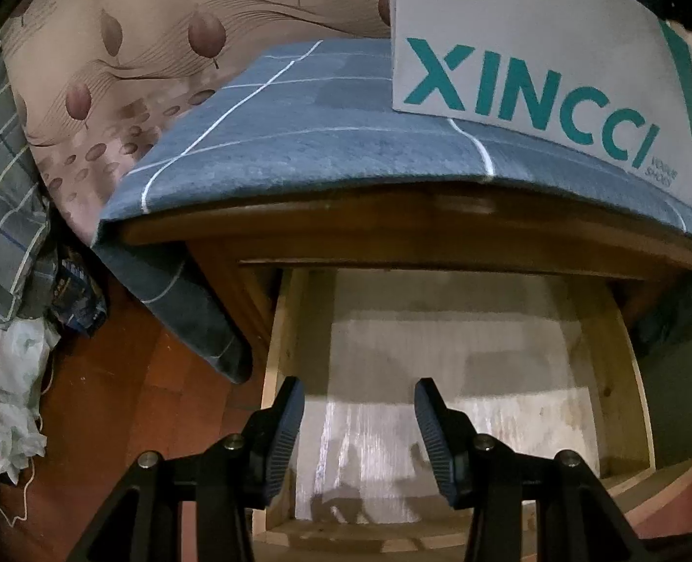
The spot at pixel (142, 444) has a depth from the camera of 44.9cm.
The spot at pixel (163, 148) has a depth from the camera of 13.1cm.
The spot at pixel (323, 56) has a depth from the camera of 25.8cm.
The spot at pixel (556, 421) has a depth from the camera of 23.3cm.
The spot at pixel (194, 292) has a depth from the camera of 21.4cm.
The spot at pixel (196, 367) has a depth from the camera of 55.7cm.
